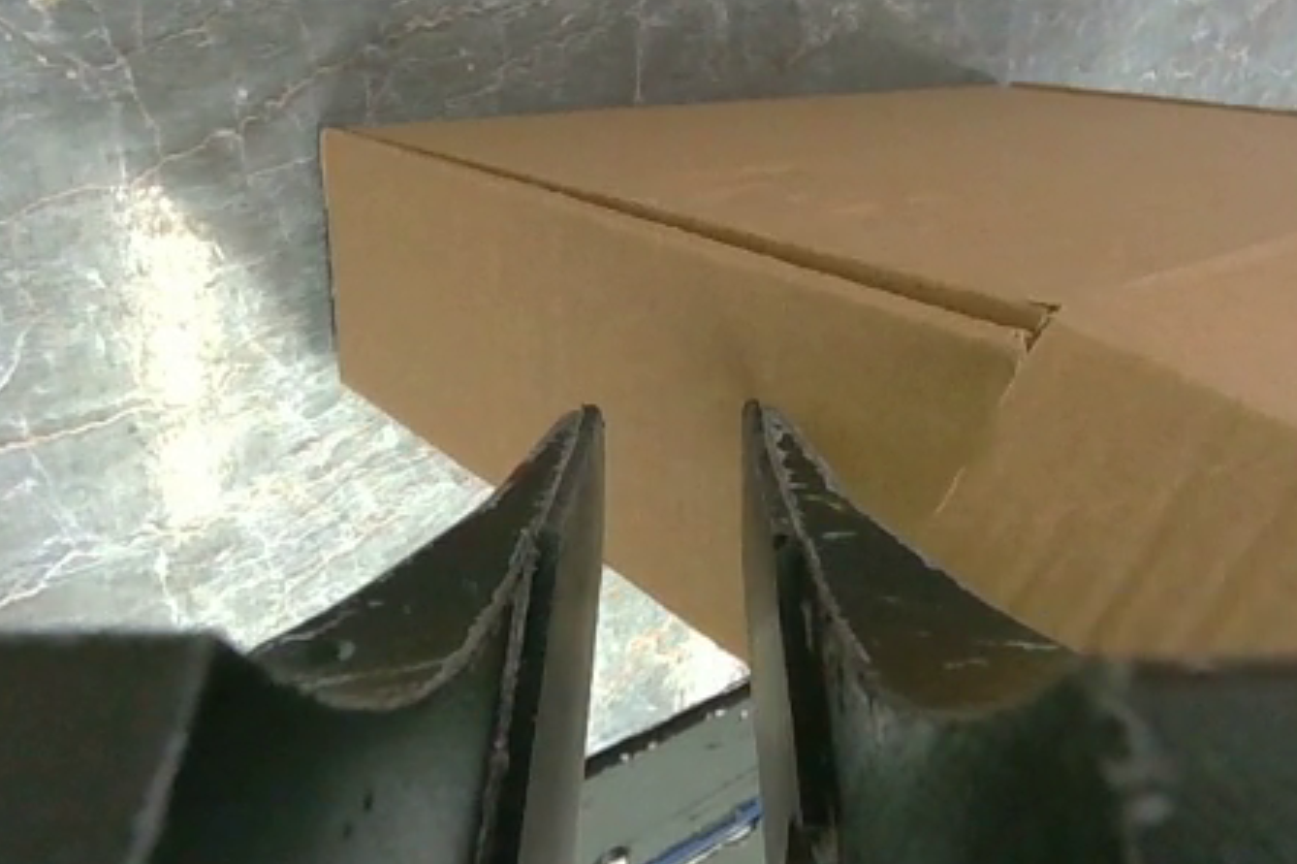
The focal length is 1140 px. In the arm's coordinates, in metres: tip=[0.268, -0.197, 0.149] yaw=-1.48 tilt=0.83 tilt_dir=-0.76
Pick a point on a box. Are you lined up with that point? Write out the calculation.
Box: at (1205, 382)
Going straight down, the gripper lands at: (267, 181)
Offset right in the image ≈ 0.022 m
Offset up in the image ≈ 0.020 m (measured in the arm's xy plane; from this camera angle, the point appears below the landing spot)
Image right, in the arm's axes = (cos(yaw), sin(yaw)) = (cos(-1.48), sin(-1.48)) = (0.091, -0.996)
Image up, in the arm's axes = (-sin(yaw), cos(yaw)) = (0.996, 0.091)
Move = offset right × image right + offset up × image up = 0.022 × (0.091, -0.996) + 0.020 × (0.996, 0.091) = (0.022, -0.020) m
New position = tip + move = (0.268, -0.197) + (0.022, -0.020) = (0.290, -0.217) m
Length of the move = √(0.022² + (-0.020)²) = 0.030 m
Lined up (within 0.02 m)? 0.030 ≥ 0.02, so no
